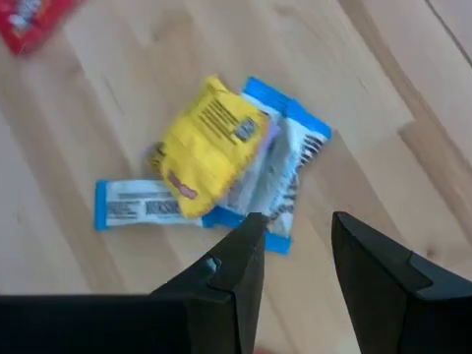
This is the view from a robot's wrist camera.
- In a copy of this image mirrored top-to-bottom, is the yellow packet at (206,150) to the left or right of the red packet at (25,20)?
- Right
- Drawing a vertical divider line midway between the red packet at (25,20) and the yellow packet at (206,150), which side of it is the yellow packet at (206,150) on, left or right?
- Right
